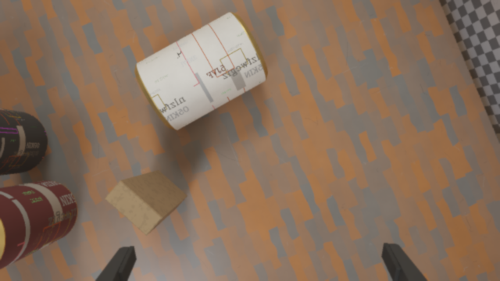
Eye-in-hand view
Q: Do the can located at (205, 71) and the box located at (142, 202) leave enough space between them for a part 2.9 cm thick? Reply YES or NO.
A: YES
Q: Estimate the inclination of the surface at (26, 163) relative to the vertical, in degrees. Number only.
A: 0
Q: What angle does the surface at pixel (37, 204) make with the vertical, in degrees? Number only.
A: 0
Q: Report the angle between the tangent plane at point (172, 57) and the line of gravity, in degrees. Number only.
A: 62
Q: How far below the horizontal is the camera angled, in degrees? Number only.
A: 89
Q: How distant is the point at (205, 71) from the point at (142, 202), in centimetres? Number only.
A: 12.5
